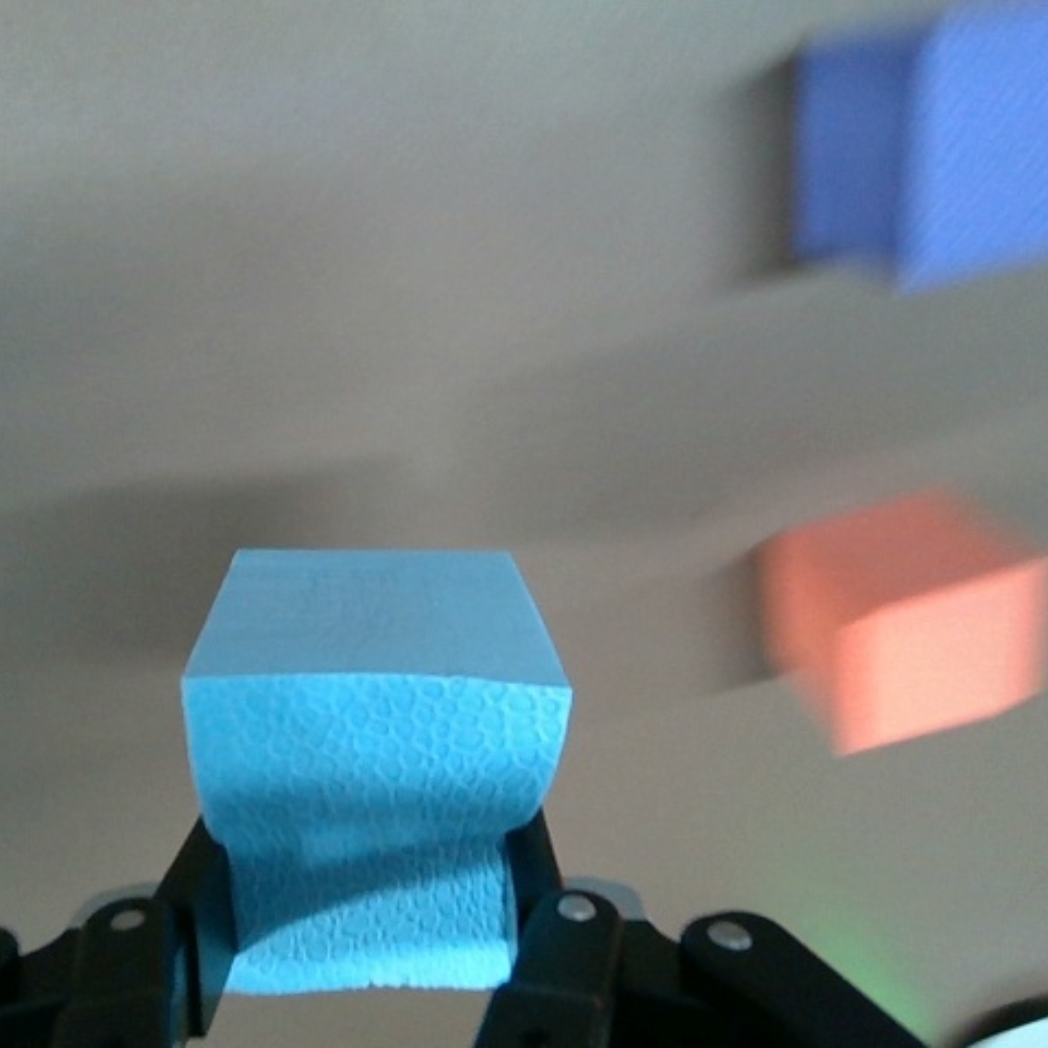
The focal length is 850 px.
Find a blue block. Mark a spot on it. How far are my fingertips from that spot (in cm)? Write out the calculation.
Where the fingertips would meet: pixel (373, 835), depth ≈ 16.4 cm
Blue block: pixel (376, 697), depth ≈ 13.4 cm
Forward = object depth - fingertip depth = 13.4 - 16.4 = -3.0 cm
Right of the fingertips ≈ 0.3 cm
Down from the fingertips ≈ -3.3 cm
Total distance = √(forward² + right² + down²) = √((-3.0)² + 0.3² + (-3.3)²) = 4.5 cm
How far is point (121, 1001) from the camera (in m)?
0.091
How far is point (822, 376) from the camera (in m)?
0.296
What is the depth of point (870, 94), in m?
0.217
